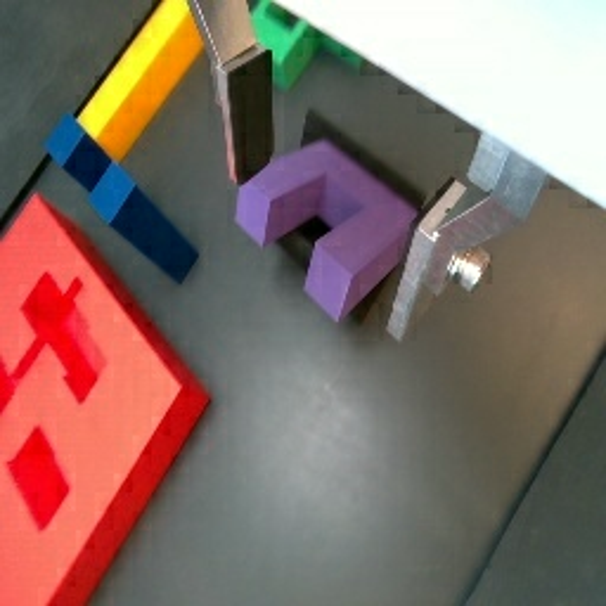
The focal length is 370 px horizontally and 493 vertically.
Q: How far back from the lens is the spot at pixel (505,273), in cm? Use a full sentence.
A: Measured from the camera, the spot at pixel (505,273) is 29.2 centimetres away.
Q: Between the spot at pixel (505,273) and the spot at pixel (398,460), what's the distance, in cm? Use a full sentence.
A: Measured point to point, the spot at pixel (505,273) and the spot at pixel (398,460) are 14.0 centimetres apart.
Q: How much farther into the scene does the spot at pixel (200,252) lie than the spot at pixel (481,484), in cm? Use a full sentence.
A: In this image, the spot at pixel (200,252) is behind the spot at pixel (481,484) by roughly 10.1 centimetres.
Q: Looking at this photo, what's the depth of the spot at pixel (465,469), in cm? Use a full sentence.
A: The camera's distance to the spot at pixel (465,469) comes out to 26.8 centimetres.
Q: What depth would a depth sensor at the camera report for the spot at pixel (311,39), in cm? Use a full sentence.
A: In camera coordinates, the spot at pixel (311,39) has a depth of 37.4 centimetres.
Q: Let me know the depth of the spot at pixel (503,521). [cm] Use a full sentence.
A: The spot at pixel (503,521) has a depth from the camera of 25.5 centimetres.
